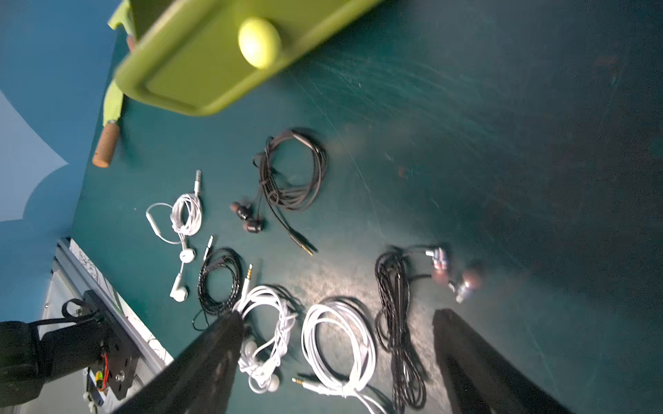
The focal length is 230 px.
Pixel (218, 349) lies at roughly 79 mm from the camera.
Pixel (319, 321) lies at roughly 204 mm from the camera.
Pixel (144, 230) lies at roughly 371 mm from the camera.
